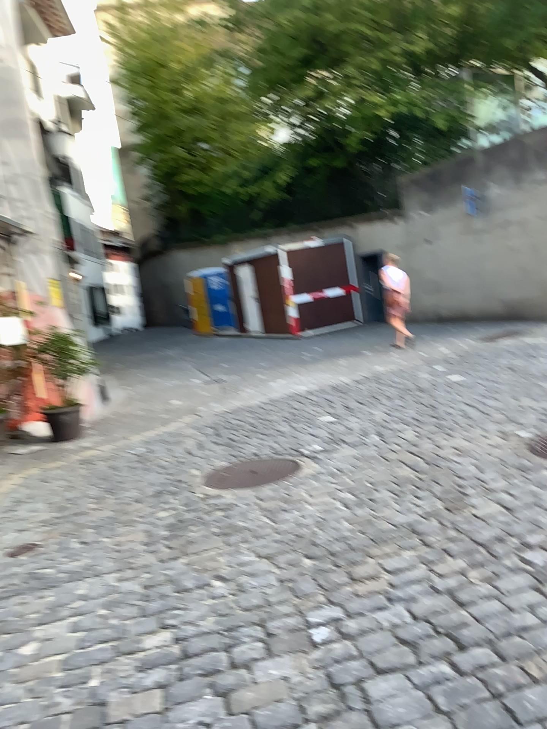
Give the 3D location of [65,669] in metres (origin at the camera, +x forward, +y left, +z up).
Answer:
(2.25, 0.77, -1.16)

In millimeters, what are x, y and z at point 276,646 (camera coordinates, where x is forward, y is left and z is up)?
(2191, -15, -1050)

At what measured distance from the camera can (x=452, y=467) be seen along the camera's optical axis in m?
3.75

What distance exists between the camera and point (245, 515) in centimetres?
354

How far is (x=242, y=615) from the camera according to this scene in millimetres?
2436

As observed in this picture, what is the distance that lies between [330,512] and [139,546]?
1064mm

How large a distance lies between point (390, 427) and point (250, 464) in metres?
1.23

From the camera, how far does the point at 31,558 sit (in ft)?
11.1

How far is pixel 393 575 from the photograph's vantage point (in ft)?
8.43

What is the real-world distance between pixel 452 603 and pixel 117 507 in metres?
2.47

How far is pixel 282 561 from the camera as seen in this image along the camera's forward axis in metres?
2.88

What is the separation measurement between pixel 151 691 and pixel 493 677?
111 centimetres

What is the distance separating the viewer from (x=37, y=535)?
12.3 ft

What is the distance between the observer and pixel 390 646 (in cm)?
209

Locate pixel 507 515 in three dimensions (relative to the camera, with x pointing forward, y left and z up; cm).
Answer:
(295, -115, -78)

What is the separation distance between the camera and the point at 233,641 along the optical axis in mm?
2264
